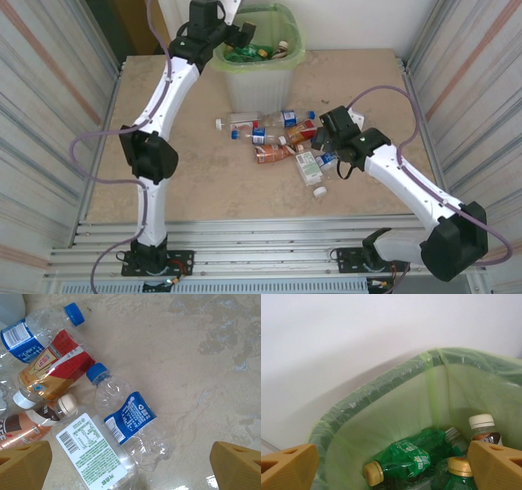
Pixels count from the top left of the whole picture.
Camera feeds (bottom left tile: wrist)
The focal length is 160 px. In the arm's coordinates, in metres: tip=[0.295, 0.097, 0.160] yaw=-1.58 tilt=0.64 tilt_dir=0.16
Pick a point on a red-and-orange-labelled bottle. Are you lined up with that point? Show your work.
Red-and-orange-labelled bottle: at (53, 371)
Where the gripper would land if lowered vertically: (141, 432)
Error right in the picture ≈ -0.114 m
Error up in the picture ≈ 0.077 m
Picture right, in the arm's axes = (cos(yaw), sin(yaw)) = (cos(-1.58), sin(-1.58)) = (-0.009, -1.000)
Picture up, in the arm's axes = (-sin(yaw), cos(yaw)) = (1.000, -0.009)
Move = error right × picture right + error up × picture up = -0.114 × (-0.009, -1.000) + 0.077 × (1.000, -0.009) = (0.078, 0.113) m
Goal = tip + move = (0.295, 0.097) + (0.078, 0.113) = (0.373, 0.210) m
Length of the move = √(0.078² + 0.113²) = 0.137 m
Lined up (within 0.02 m)? 0.137 ≥ 0.02, so no
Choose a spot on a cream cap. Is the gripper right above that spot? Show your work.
Cream cap: at (68, 403)
Where the gripper would land if lowered vertically: (141, 432)
Error right in the picture ≈ -0.104 m
Error up in the picture ≈ 0.037 m
Picture right, in the arm's axes = (cos(yaw), sin(yaw)) = (cos(-1.58), sin(-1.58)) = (-0.009, -1.000)
Picture up, in the arm's axes = (-sin(yaw), cos(yaw)) = (1.000, -0.009)
Move = error right × picture right + error up × picture up = -0.104 × (-0.009, -1.000) + 0.037 × (1.000, -0.009) = (0.038, 0.104) m
Goal = tip + move = (0.295, 0.097) + (0.038, 0.104) = (0.333, 0.201) m
Length of the move = √(0.038² + 0.104²) = 0.111 m
Lined up (within 0.02 m)? 0.111 ≥ 0.02, so no
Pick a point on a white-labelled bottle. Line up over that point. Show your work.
White-labelled bottle: at (91, 450)
Where the gripper would land if lowered vertically: (141, 432)
Error right in the picture ≈ -0.064 m
Error up in the picture ≈ -0.024 m
Picture right, in the arm's axes = (cos(yaw), sin(yaw)) = (cos(-1.58), sin(-1.58)) = (-0.009, -1.000)
Picture up, in the arm's axes = (-sin(yaw), cos(yaw)) = (1.000, -0.009)
Move = error right × picture right + error up × picture up = -0.064 × (-0.009, -1.000) + (-0.024) × (1.000, -0.009) = (-0.023, 0.064) m
Goal = tip + move = (0.295, 0.097) + (-0.023, 0.064) = (0.272, 0.161) m
Length of the move = √((-0.023)² + 0.064²) = 0.068 m
Lined up to begin with (within 0.02 m)? 0.068 ≥ 0.02, so no
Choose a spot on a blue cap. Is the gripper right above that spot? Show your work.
Blue cap: at (74, 314)
Where the gripper would land if lowered vertically: (141, 432)
Error right in the picture ≈ -0.098 m
Error up in the picture ≈ 0.166 m
Picture right, in the arm's axes = (cos(yaw), sin(yaw)) = (cos(-1.58), sin(-1.58)) = (-0.009, -1.000)
Picture up, in the arm's axes = (-sin(yaw), cos(yaw)) = (1.000, -0.009)
Move = error right × picture right + error up × picture up = -0.098 × (-0.009, -1.000) + 0.166 × (1.000, -0.009) = (0.167, 0.097) m
Goal = tip + move = (0.295, 0.097) + (0.167, 0.097) = (0.462, 0.194) m
Length of the move = √(0.167² + 0.097²) = 0.193 m
Lined up (within 0.02 m)? 0.193 ≥ 0.02, so no
